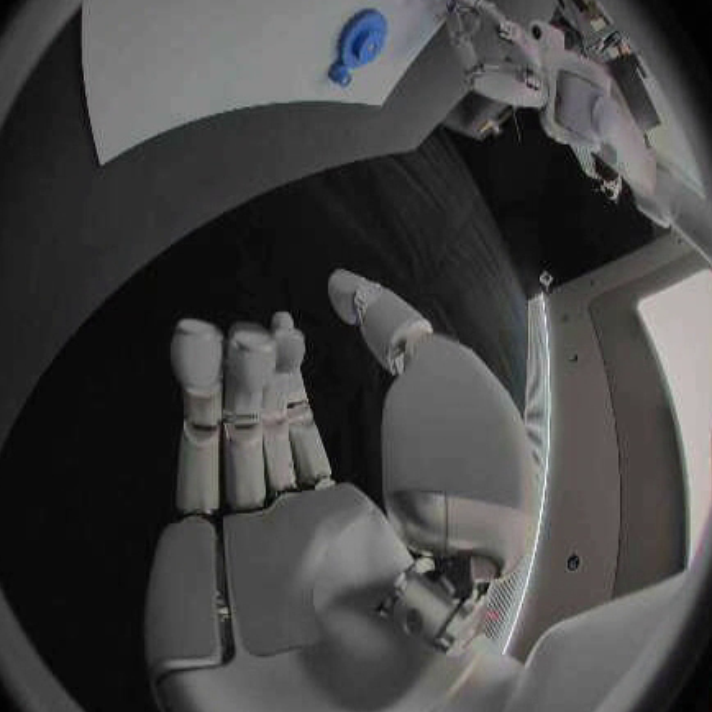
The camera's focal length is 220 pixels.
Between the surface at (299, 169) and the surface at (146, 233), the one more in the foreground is the surface at (146, 233).
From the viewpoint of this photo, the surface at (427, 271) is 116.3 cm away.
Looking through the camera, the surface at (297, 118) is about 20.9 cm away.
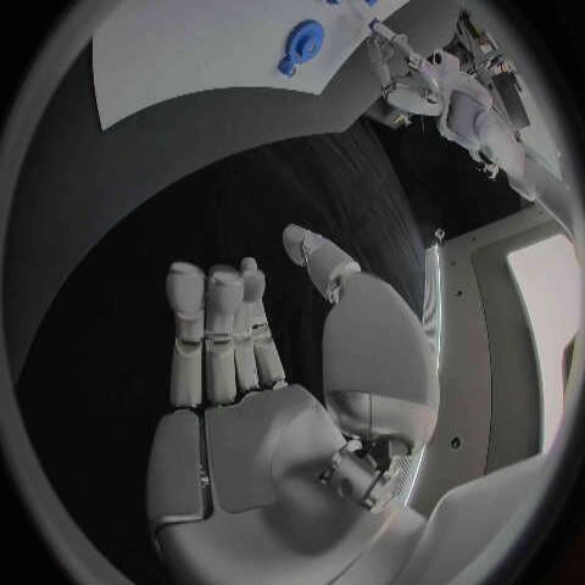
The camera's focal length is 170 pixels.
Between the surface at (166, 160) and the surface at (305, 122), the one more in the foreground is the surface at (166, 160).
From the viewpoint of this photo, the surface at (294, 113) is 29.8 cm away.
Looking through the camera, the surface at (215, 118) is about 17.7 cm away.
